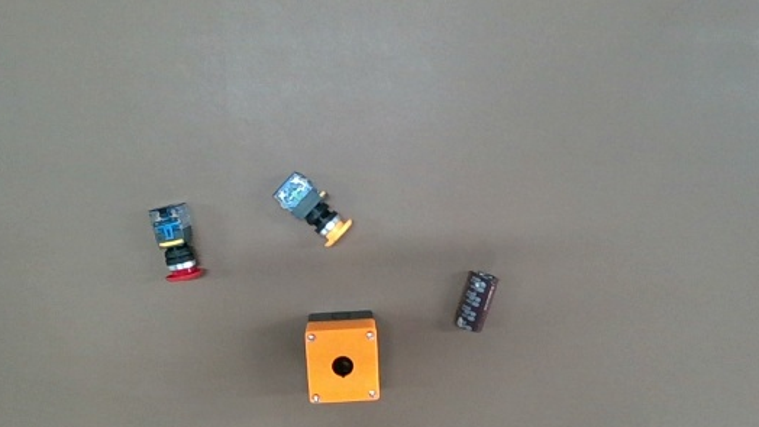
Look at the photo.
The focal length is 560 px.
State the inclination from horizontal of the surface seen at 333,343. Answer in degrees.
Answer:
6 degrees
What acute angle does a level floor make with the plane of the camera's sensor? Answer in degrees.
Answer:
8 degrees
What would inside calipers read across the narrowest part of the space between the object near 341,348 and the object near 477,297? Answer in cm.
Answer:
8.8 cm
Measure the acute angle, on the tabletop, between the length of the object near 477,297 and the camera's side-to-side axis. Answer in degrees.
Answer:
72 degrees
